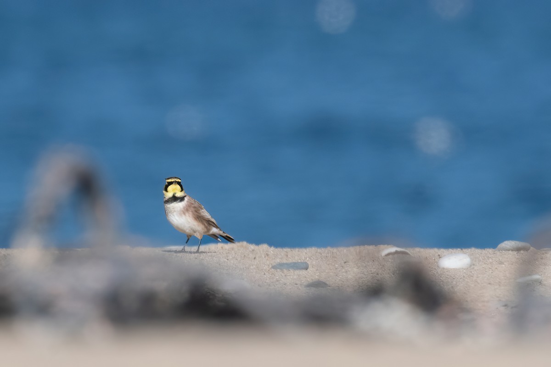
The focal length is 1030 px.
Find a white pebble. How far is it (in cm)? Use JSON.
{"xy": [454, 261], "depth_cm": 190.9}
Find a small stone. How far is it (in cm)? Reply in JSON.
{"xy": [291, 265], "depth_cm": 175.1}
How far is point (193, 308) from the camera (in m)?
1.273
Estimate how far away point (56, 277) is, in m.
1.223
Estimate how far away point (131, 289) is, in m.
1.235
